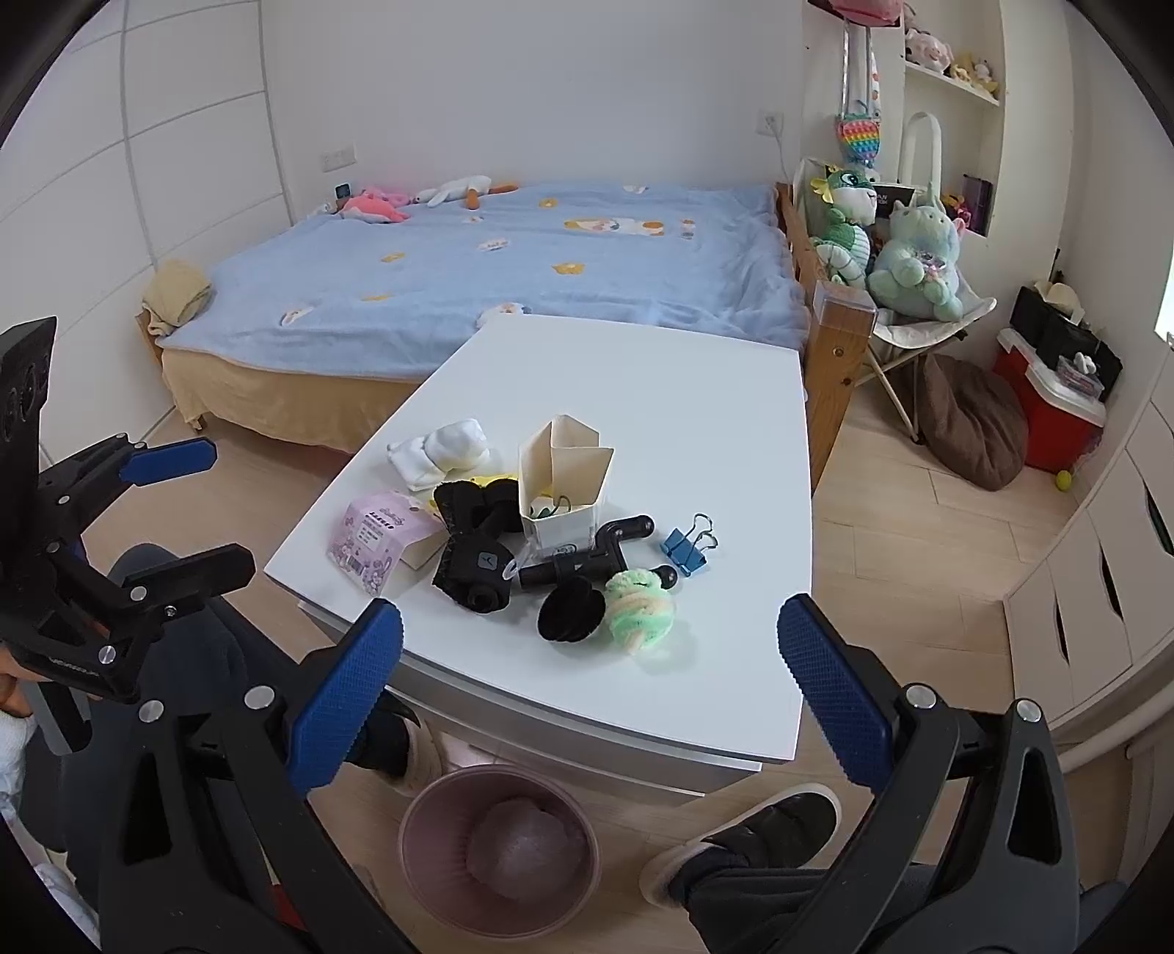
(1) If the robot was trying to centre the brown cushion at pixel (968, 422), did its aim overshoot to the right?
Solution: no
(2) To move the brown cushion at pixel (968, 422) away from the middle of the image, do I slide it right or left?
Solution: right
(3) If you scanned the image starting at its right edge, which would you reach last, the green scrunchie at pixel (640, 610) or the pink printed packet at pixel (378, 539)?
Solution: the pink printed packet
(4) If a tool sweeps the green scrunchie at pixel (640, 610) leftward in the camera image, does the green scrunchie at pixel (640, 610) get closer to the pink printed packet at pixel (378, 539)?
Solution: yes
